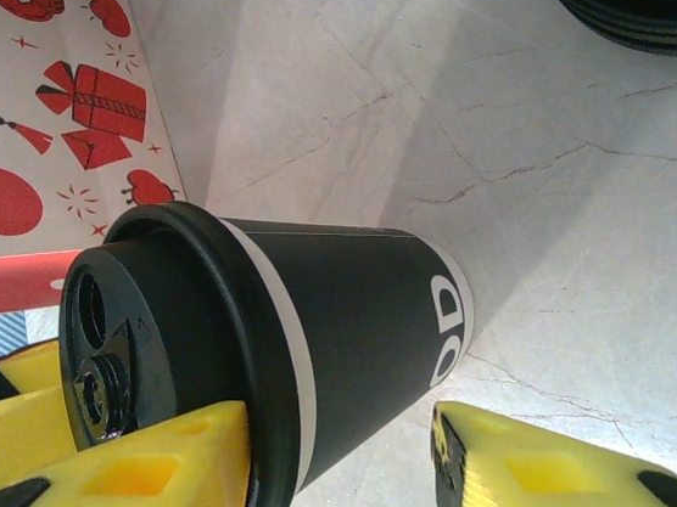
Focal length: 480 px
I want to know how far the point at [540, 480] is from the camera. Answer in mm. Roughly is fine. about 72 millimetres
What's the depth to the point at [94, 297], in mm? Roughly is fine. about 111 millimetres
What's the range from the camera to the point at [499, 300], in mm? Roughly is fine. about 172 millimetres
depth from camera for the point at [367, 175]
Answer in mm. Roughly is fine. about 208 millimetres
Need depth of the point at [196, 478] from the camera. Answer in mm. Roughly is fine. about 64 millimetres
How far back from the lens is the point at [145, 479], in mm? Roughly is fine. about 72 millimetres
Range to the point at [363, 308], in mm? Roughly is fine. about 115 millimetres
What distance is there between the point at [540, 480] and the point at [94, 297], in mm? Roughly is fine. about 98 millimetres
